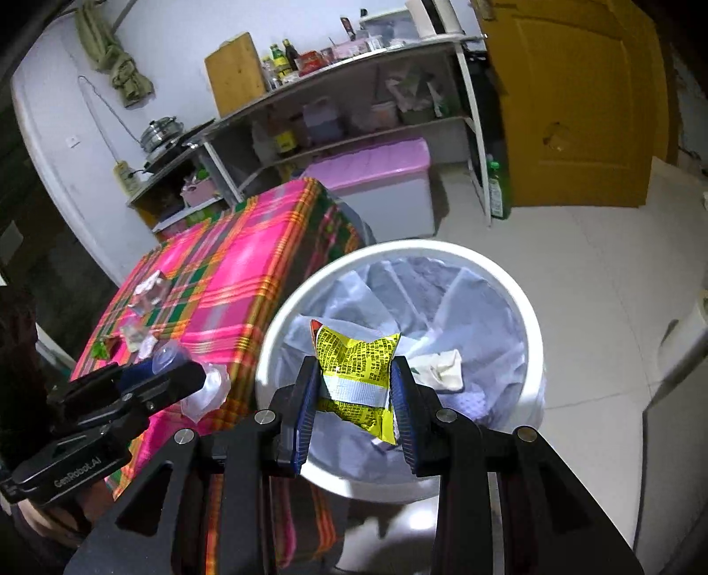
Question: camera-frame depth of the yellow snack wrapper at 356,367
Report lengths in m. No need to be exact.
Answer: 0.11m

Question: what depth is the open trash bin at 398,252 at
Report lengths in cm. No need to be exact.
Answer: 29cm

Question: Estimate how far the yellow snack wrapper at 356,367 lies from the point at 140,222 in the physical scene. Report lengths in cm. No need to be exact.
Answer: 173cm

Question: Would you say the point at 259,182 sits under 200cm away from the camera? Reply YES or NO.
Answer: YES

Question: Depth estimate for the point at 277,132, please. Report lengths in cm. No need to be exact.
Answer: 110cm

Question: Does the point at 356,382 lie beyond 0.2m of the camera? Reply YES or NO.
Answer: NO

